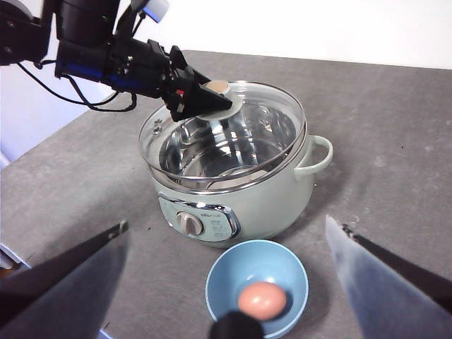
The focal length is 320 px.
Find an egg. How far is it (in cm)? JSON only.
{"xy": [262, 299], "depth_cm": 37.3}
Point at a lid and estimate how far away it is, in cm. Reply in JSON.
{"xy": [260, 121], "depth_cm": 52.3}
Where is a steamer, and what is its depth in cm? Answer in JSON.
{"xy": [275, 205], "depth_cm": 41.2}
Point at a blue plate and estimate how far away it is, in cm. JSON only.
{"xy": [234, 272], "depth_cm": 41.7}
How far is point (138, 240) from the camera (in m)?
0.52
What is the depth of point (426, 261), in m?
0.41
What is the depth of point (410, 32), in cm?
69.5
